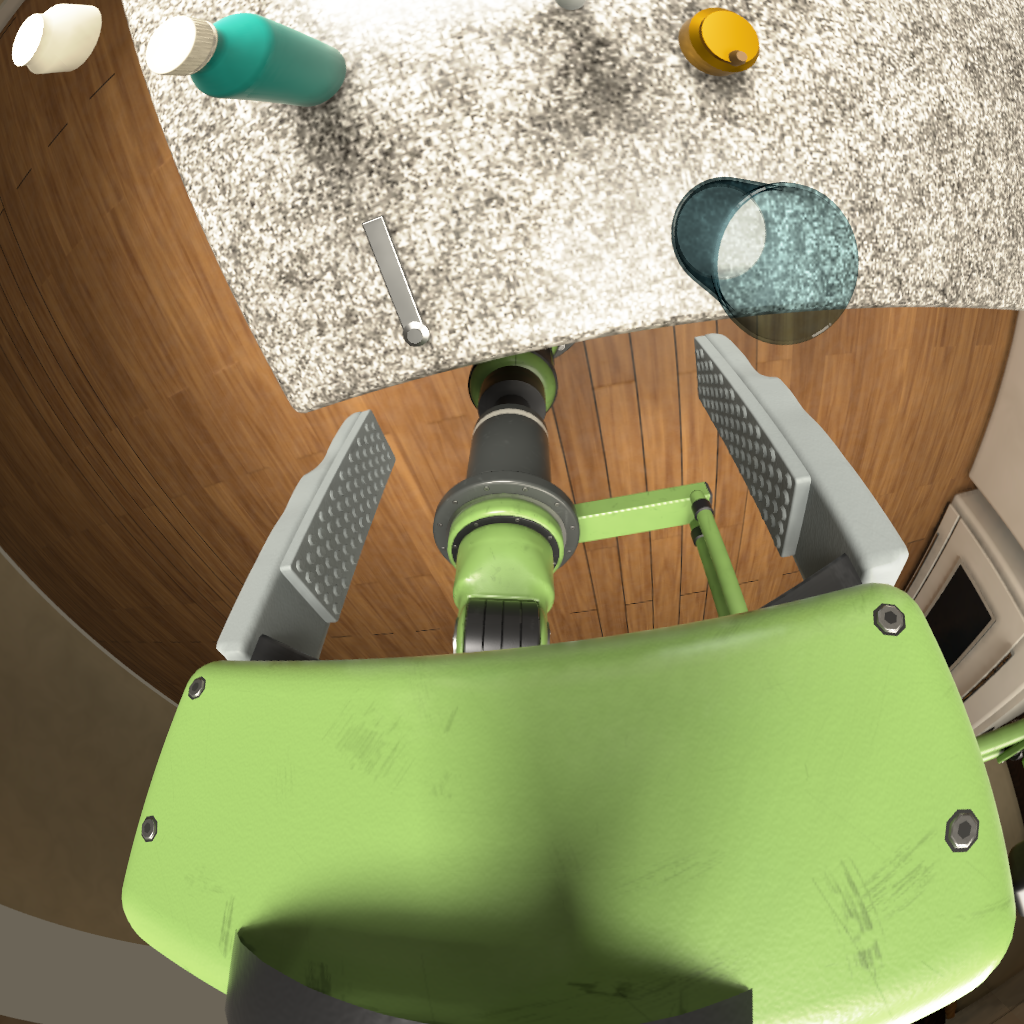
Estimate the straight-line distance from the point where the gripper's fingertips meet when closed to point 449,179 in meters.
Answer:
0.270

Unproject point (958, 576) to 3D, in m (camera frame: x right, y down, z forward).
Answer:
(2.319, 0.335, 1.571)

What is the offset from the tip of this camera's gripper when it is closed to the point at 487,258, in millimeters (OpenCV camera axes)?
(-26, -170, 192)

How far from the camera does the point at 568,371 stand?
137.4 cm

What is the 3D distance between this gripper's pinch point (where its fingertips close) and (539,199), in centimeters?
25.9

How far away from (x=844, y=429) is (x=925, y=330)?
53.4cm

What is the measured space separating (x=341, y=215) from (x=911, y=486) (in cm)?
243.3

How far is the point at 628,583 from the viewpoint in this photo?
6.832ft

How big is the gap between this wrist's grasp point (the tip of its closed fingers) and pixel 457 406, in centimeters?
137.6

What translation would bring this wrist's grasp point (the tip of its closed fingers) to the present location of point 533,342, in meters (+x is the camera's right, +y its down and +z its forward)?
(0.012, -0.114, 0.245)

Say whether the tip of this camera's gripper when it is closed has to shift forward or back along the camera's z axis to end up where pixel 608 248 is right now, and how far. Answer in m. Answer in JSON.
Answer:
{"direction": "forward", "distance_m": 0.182}

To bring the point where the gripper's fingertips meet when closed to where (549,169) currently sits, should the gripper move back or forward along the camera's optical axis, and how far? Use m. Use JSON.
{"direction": "forward", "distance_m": 0.140}

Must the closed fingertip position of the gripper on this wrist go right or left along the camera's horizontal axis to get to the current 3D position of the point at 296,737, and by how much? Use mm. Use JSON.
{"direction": "left", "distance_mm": 33}

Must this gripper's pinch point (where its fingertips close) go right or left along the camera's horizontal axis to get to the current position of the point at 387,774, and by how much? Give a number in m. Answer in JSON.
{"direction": "left", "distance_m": 0.020}

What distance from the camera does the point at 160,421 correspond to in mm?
1483

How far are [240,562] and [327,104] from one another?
2.297 meters

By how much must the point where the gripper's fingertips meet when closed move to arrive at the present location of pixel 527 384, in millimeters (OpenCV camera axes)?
(18, -164, 559)

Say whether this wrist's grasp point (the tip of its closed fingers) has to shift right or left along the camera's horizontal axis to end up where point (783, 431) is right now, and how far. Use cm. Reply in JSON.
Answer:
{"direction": "right", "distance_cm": 4.9}

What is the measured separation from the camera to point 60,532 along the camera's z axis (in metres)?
2.009

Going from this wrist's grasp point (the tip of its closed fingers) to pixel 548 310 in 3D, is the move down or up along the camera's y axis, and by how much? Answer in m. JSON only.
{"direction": "up", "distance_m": 0.135}
